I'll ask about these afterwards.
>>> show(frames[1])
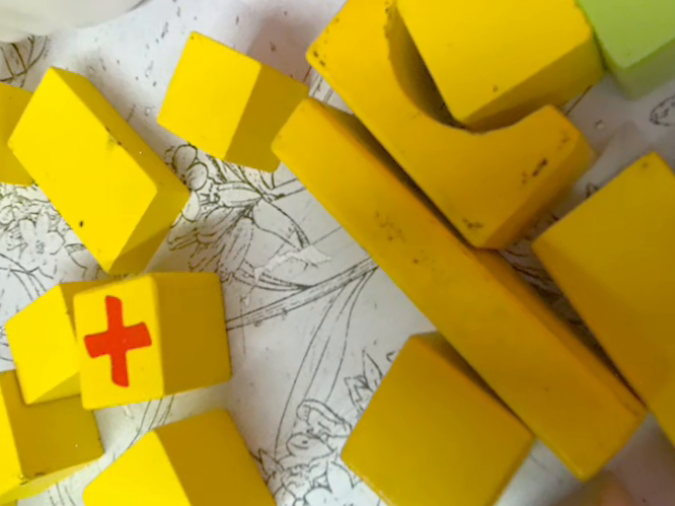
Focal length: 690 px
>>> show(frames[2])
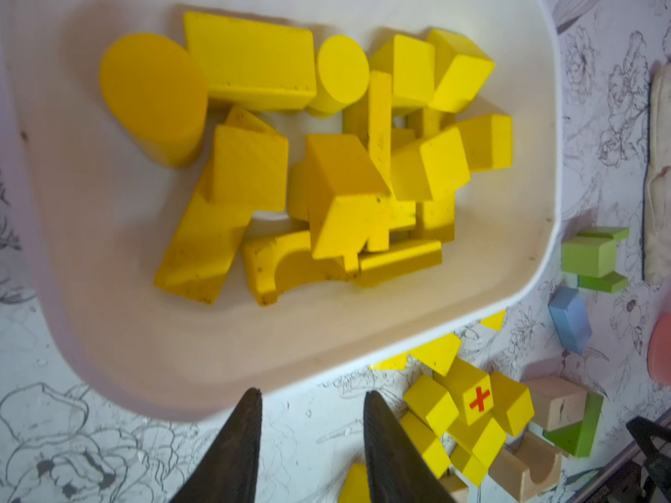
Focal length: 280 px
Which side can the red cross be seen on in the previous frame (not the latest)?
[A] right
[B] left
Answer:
[B] left
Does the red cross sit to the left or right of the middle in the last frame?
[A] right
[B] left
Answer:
[A] right
